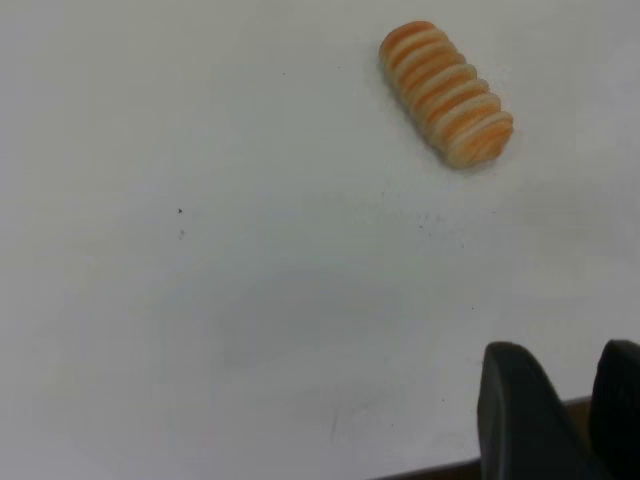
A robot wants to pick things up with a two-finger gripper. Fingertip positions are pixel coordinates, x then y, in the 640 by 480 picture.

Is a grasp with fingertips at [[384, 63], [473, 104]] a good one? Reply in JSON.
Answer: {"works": false, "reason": "too_narrow"}

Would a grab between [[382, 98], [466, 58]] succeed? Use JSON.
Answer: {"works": true}

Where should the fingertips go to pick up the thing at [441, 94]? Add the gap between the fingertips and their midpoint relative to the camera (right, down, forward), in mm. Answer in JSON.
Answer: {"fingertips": [[399, 123], [492, 90]], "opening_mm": 85, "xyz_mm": [100, -118, 516]}

